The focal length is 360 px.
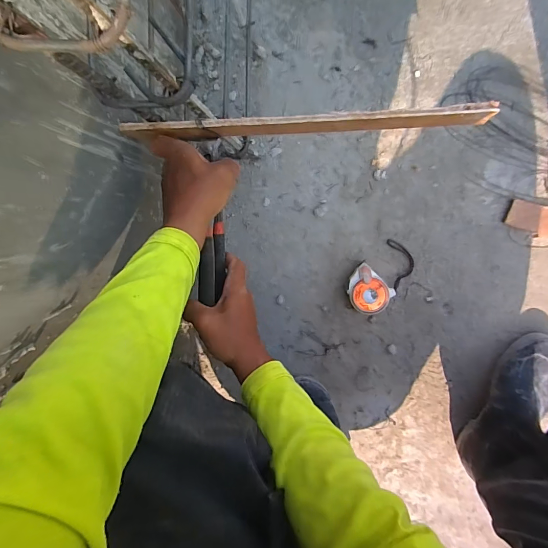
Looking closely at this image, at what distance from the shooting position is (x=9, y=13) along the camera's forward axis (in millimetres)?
210

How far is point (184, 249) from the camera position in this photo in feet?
1.031

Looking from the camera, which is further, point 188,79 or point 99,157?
point 99,157

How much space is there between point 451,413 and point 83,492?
0.588 m

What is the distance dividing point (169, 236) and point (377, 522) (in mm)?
287

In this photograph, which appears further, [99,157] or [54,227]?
[99,157]

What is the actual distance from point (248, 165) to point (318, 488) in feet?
1.581

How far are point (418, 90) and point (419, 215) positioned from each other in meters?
0.193

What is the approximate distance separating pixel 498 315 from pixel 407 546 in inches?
17.08

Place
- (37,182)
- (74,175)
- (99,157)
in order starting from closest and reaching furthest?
(37,182)
(74,175)
(99,157)

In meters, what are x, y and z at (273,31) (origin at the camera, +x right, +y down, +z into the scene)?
(0.000, -0.390, 0.572)

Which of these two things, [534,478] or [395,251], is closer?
[534,478]

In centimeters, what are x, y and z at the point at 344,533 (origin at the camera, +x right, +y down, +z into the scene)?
(5.6, 20.6, 28.1)

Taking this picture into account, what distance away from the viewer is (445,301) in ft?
1.922

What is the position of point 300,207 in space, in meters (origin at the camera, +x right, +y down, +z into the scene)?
(0.045, -0.112, 0.604)

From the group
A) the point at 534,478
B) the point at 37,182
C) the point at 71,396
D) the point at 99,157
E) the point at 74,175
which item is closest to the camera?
the point at 71,396

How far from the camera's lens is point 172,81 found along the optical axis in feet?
0.923

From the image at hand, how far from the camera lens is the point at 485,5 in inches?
20.80

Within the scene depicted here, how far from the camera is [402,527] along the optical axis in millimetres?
273

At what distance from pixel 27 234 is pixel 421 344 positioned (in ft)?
1.860

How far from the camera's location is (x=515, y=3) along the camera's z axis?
0.519 m

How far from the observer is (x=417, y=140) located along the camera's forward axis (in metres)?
0.565

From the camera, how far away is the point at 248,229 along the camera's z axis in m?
0.625
